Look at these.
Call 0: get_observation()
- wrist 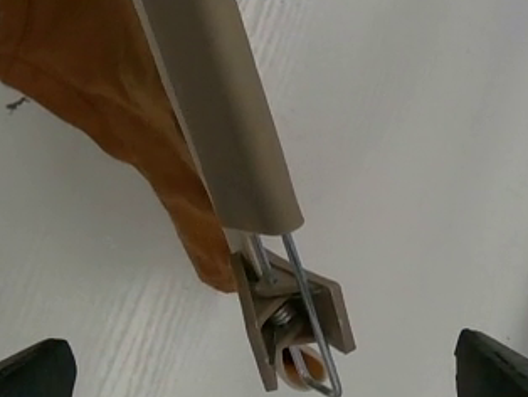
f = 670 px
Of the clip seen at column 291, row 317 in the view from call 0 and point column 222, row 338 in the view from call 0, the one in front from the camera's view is the clip seen at column 291, row 317 in the view from call 0.
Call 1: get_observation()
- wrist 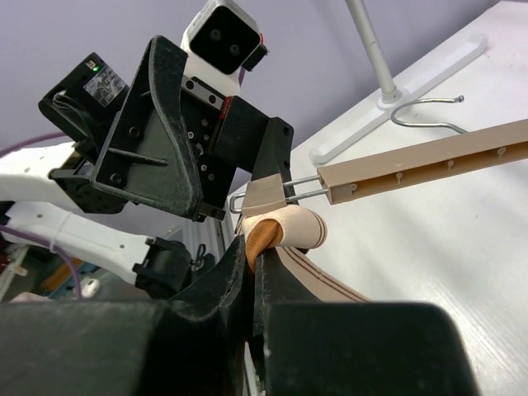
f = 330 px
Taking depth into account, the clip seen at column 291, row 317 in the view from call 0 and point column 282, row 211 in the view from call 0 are 3.3 centimetres apart.
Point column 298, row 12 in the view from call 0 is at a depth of 39.6 centimetres.
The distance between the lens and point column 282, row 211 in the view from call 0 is 15.8 centimetres.
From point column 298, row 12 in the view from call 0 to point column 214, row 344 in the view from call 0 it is 20.1 centimetres.
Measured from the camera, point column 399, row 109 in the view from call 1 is 59.0 centimetres away.
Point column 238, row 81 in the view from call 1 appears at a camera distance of 26.4 centimetres.
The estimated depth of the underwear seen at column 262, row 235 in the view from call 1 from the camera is 12.1 centimetres.
